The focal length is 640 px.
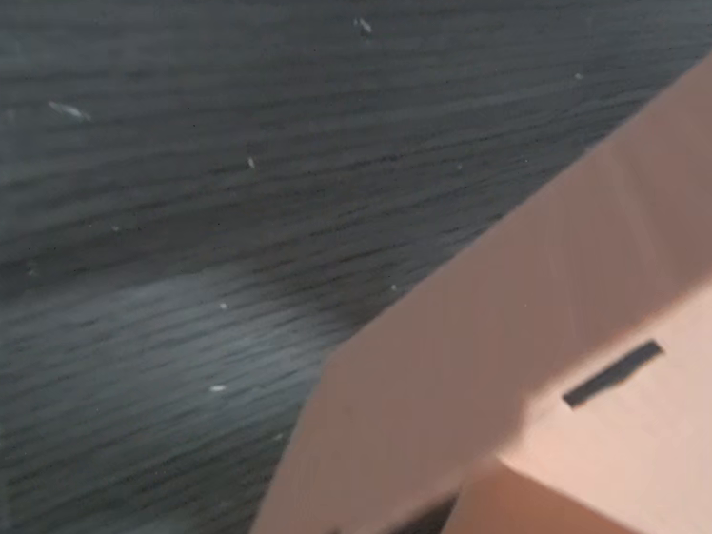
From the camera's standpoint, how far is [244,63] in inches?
4.93

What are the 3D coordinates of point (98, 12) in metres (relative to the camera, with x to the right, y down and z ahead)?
(-0.042, -0.040, 0.114)

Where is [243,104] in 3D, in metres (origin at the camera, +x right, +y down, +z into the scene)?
(-0.020, -0.029, 0.124)

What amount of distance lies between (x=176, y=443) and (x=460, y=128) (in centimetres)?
8.8

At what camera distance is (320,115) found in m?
0.13

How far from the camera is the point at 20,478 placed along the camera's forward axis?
0.10 metres

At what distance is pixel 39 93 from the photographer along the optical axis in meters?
0.11

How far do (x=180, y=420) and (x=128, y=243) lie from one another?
0.03 metres

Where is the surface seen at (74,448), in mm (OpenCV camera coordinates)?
(-43, 27, 106)

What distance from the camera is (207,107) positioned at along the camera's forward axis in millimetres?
121

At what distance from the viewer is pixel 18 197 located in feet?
0.35

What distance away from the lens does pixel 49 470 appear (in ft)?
0.34

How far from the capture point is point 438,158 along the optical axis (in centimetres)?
14.5

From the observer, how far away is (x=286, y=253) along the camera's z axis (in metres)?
0.13

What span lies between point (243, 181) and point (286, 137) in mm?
13
